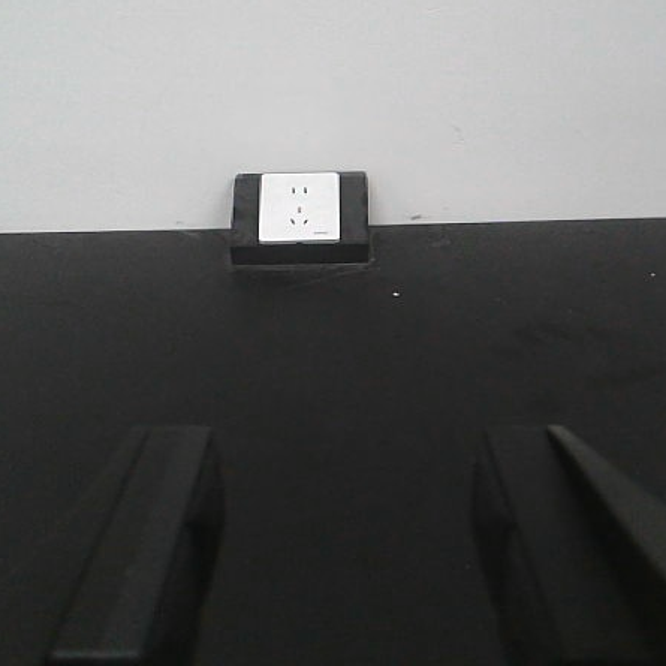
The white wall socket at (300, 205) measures 8.4 centimeters across.
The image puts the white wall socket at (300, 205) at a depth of 78.2 centimeters.
